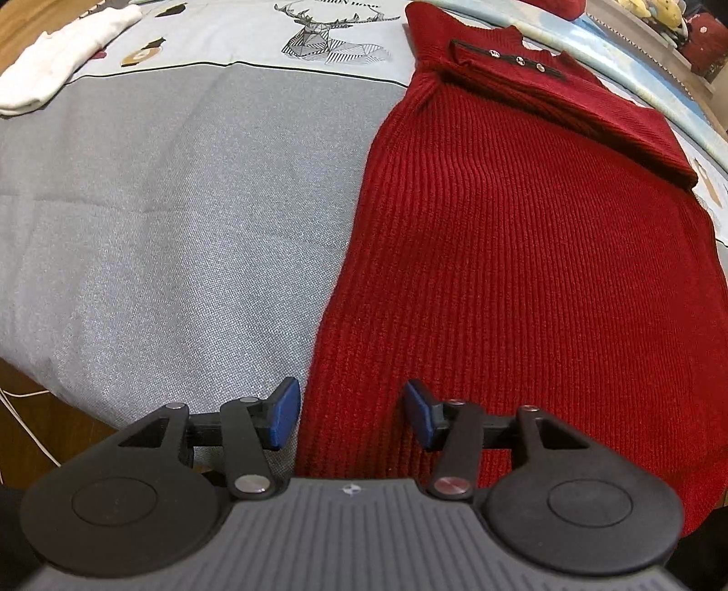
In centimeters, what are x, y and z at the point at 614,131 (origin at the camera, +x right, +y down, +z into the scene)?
(30.1, -20.5, 27.6)

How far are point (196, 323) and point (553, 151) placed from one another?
329 millimetres

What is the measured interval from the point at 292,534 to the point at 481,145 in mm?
285

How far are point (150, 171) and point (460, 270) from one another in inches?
9.51

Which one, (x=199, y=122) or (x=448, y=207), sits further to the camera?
(x=199, y=122)

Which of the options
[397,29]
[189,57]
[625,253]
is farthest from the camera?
[397,29]

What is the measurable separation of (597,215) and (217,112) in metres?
0.344

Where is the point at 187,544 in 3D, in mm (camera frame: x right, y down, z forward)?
(-28, 40, 41)

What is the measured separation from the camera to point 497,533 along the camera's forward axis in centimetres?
4.7

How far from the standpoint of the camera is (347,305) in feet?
0.554

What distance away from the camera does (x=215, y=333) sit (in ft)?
0.580

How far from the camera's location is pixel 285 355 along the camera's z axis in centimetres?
17.7

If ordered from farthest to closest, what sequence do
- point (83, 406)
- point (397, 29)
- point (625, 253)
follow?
point (397, 29) > point (625, 253) > point (83, 406)

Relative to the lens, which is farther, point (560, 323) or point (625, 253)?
point (625, 253)

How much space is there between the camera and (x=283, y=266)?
7.77 inches

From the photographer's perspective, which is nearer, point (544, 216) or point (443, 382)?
point (443, 382)

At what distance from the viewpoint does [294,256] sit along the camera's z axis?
0.201 metres

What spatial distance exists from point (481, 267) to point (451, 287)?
26 millimetres

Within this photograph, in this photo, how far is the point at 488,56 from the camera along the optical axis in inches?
11.39

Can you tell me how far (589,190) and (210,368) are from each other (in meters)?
0.331

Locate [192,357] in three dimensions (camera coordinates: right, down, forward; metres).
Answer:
(-0.091, 0.028, 0.170)

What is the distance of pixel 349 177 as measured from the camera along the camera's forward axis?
229 millimetres

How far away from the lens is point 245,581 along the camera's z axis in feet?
0.120
